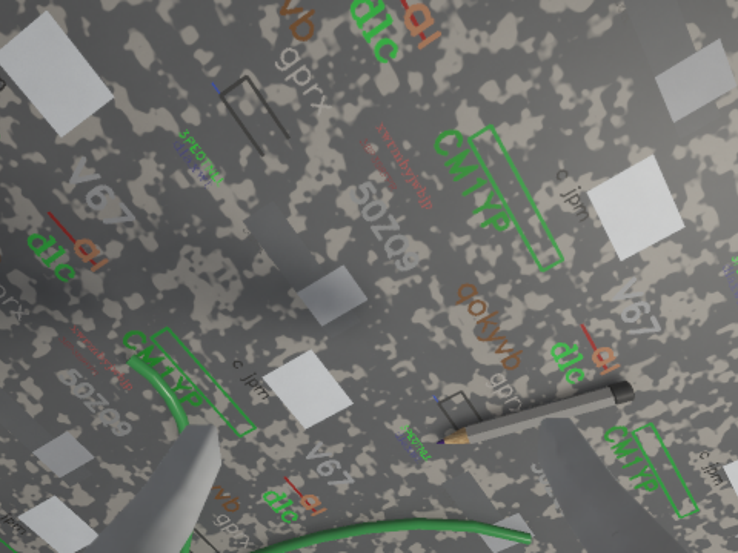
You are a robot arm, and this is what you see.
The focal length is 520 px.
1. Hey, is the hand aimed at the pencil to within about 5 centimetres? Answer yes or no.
No.
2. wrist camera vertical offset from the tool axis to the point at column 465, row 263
3 centimetres up.
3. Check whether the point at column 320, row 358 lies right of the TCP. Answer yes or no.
No.
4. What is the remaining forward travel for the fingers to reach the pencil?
8 centimetres.
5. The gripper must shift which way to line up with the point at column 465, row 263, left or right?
Right.
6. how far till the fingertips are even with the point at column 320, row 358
9 centimetres.
